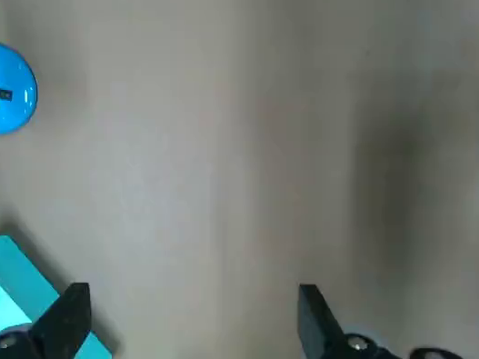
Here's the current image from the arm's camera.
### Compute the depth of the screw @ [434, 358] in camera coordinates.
8.8 cm.

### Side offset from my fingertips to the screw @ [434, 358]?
6.5 cm right.

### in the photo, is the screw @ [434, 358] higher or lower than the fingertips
Lower.

